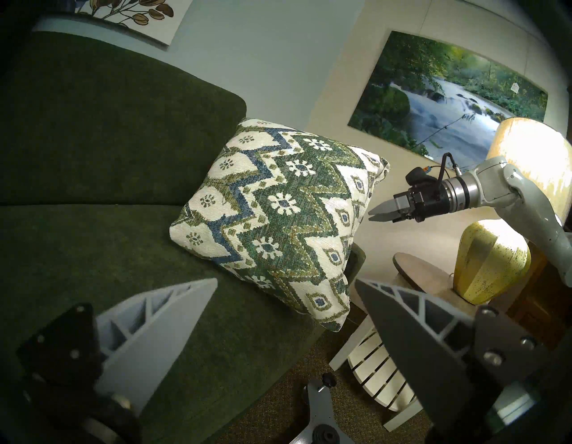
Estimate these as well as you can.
Tell me: point (320, 101) or the round wooden side table at (417, 273), which is nearer the camera?

The round wooden side table at (417, 273)

I'd like to know the distance between point (364, 367) and the round wooden side table at (417, 273). Report lengths in cm.

51.2 cm

What's farther from the viewpoint: point (391, 401) or point (434, 102)?

Point (434, 102)

What distance separates point (238, 316) from the camera (cm)?

38.3 cm

How far does the camera sit from point (258, 90) (cm)?

125.7 cm

